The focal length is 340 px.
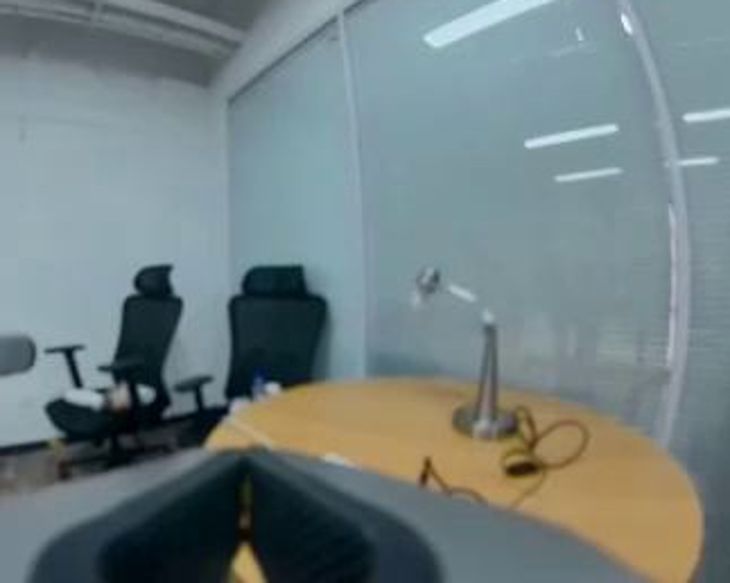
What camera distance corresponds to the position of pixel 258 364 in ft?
5.150

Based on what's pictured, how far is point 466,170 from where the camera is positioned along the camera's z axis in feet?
3.866

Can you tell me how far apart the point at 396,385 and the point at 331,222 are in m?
0.809

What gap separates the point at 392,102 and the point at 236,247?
1.330 m

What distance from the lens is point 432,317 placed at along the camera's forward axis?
1.302 metres

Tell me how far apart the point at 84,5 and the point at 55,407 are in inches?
88.97

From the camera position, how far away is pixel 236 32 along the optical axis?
1829 mm

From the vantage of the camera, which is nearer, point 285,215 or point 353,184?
point 353,184

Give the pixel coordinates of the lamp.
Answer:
[482, 360]

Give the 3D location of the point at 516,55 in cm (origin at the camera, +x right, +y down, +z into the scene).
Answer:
(54.5, -74.8, 101.4)

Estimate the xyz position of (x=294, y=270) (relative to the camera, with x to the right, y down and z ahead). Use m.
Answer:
(-0.330, -0.104, 1.616)

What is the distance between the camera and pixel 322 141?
1575 mm

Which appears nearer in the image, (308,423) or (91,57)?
(308,423)

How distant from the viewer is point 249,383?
1.550 metres

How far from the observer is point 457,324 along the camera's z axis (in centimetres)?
124.1

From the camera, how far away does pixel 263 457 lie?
0.100 meters

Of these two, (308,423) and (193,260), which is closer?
(308,423)

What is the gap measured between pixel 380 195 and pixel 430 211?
0.234m
